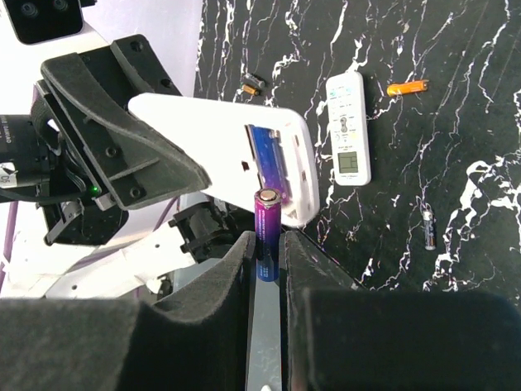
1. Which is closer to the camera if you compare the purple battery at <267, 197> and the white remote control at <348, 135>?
the purple battery
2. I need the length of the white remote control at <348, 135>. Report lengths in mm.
131 millimetres
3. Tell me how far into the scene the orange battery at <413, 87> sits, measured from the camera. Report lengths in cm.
36.6 centimetres
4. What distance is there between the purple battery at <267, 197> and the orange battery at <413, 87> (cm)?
29.2 centimetres
